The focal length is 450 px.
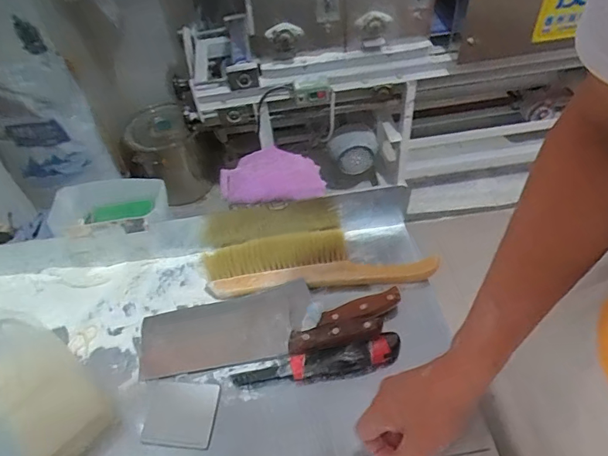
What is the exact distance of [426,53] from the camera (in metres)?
1.454

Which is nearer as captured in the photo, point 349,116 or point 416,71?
point 416,71

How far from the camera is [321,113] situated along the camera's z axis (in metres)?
1.582

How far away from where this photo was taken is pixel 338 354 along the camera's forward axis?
58.6 centimetres

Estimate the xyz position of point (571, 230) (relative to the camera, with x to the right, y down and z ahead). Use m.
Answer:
(0.230, 0.002, 0.391)

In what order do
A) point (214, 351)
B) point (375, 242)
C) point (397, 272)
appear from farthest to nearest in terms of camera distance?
point (375, 242), point (397, 272), point (214, 351)

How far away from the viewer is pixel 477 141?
6.144ft

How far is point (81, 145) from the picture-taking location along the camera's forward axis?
1644mm

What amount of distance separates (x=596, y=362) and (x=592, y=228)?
0.120 m

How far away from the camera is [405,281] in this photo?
2.206 feet

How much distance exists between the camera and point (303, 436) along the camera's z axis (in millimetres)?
550

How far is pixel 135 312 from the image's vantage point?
66.8 cm

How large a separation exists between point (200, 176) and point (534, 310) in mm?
1740

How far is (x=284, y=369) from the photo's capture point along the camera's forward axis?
59.4 cm

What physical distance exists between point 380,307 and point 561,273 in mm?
266

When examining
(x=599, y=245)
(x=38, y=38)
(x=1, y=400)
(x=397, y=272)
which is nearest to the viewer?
(x=599, y=245)

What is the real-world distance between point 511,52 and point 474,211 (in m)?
0.672

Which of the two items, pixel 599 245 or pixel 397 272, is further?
pixel 397 272

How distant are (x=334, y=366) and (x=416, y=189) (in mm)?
1545

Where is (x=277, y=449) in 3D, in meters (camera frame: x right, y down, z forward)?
(-0.032, 0.263, 0.540)

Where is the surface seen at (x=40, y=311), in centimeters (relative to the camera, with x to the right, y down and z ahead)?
(-38.2, 12.1, 65.8)

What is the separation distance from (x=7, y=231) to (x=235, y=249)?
21.21 inches

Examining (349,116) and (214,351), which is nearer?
(214,351)
